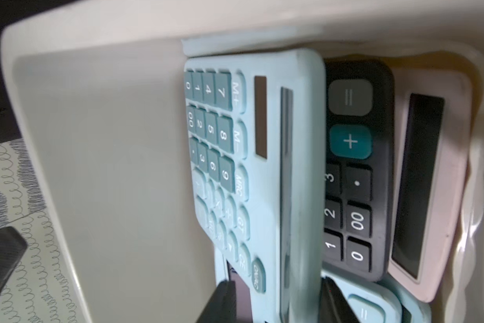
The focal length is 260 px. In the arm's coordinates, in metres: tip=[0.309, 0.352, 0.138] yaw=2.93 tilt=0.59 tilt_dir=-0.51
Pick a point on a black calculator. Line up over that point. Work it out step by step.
Black calculator: at (356, 174)
Where the gripper would land: (343, 202)
Offset right in the image ≈ 0.006 m
Offset up in the image ≈ 0.018 m
Image right, in the arm's axes = (cos(yaw), sin(yaw)) = (cos(2.93), sin(2.93)) = (-0.978, 0.210)
Image up, in the arm's axes = (-sin(yaw), cos(yaw)) = (-0.210, -0.978)
Move = offset right × image right + offset up × image up = 0.006 × (-0.978, 0.210) + 0.018 × (-0.210, -0.978) = (-0.010, -0.016) m
Goal = tip + move = (0.309, 0.352) + (-0.010, -0.016) = (0.299, 0.336) m
Distance to move = √((-0.010)² + (-0.016)²) = 0.019 m
Already lined up (within 0.02 m)? 0.019 < 0.02, so yes
